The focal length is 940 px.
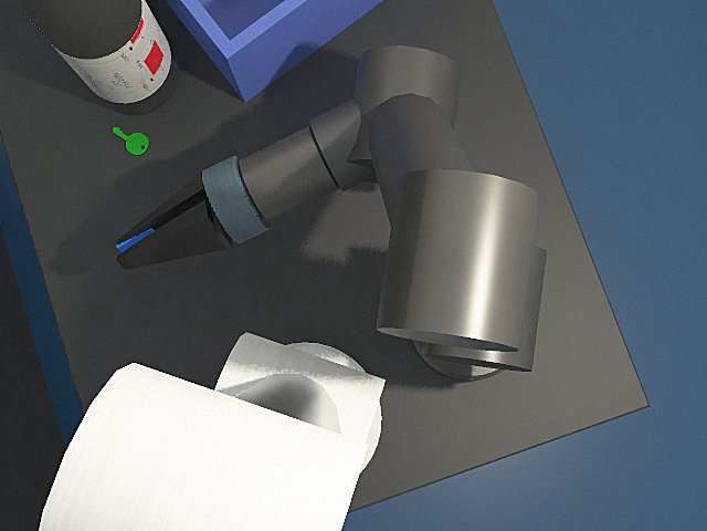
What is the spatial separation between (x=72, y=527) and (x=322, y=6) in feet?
1.965

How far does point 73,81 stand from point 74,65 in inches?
5.40

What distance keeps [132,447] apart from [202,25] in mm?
526

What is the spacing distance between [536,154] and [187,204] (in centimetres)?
34.9

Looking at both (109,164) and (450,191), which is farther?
(109,164)

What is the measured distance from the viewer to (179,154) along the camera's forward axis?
0.932 meters

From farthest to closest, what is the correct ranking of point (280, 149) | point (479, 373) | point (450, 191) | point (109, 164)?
point (109, 164) > point (479, 373) > point (280, 149) > point (450, 191)

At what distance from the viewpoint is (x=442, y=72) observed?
29.83 inches

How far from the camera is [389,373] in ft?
2.942

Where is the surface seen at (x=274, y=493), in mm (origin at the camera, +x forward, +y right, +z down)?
(382, -32, 93)

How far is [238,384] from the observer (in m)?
0.683

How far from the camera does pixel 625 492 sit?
160.4cm

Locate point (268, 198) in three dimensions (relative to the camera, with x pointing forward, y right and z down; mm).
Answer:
(777, -70, -55)

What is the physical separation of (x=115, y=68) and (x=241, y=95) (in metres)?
0.147

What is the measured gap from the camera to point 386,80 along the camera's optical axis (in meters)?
0.753

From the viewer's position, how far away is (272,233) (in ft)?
3.014

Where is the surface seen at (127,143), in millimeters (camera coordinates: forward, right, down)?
(932, -225, -121)

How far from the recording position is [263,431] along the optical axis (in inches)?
15.92

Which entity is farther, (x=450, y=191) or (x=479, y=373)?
(x=479, y=373)

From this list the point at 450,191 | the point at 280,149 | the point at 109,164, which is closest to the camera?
the point at 450,191

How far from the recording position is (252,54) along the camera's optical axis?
849 millimetres

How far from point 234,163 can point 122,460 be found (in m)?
0.438
